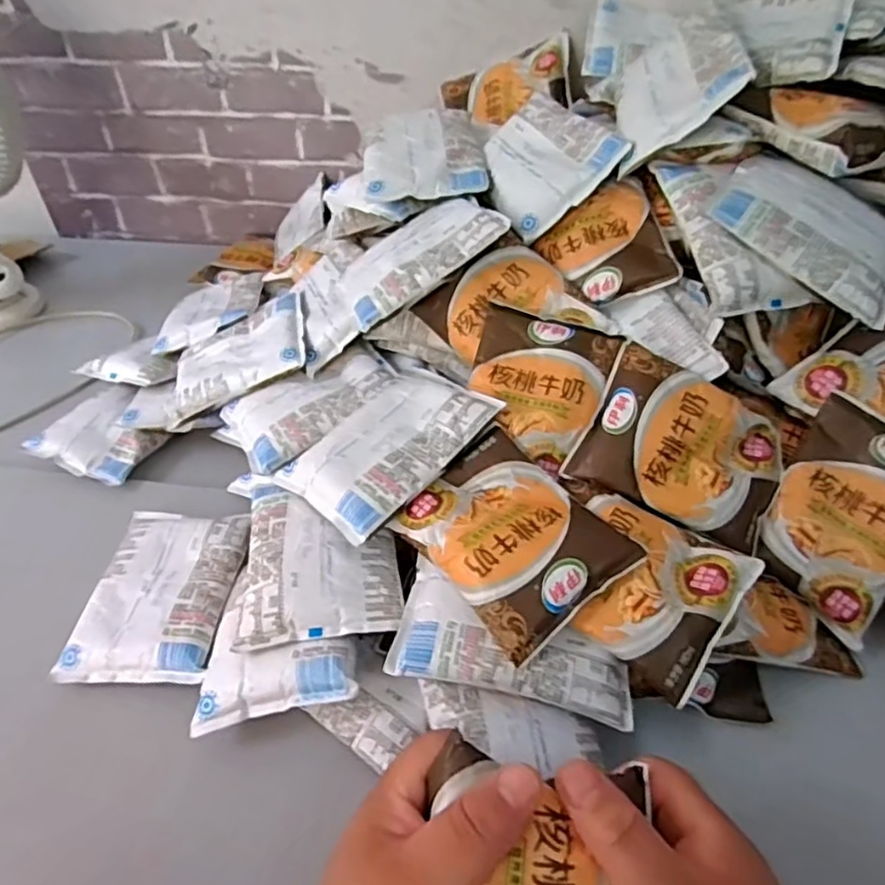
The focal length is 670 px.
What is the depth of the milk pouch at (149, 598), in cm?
44.3
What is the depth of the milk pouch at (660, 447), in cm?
42.0
